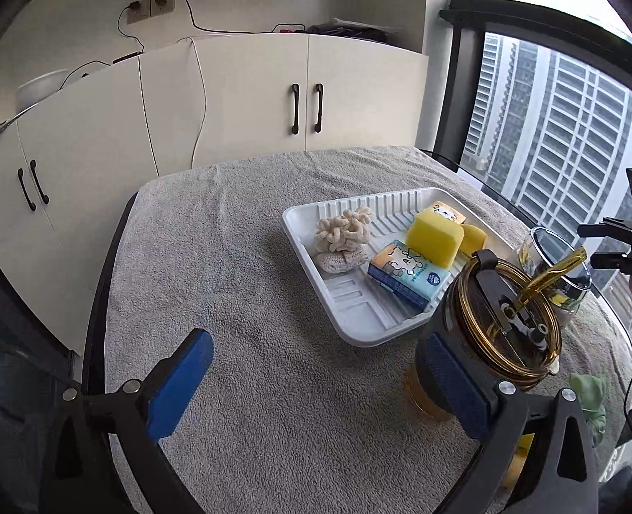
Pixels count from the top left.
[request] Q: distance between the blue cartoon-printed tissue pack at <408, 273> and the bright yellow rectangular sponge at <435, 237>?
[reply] Roughly 4.8 centimeters.
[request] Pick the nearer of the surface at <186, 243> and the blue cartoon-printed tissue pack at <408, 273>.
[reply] Going with the blue cartoon-printed tissue pack at <408, 273>.
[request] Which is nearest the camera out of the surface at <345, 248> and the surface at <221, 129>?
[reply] The surface at <345, 248>, I think.
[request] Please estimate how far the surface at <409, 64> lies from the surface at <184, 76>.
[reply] About 59.1 centimeters, straight-line.
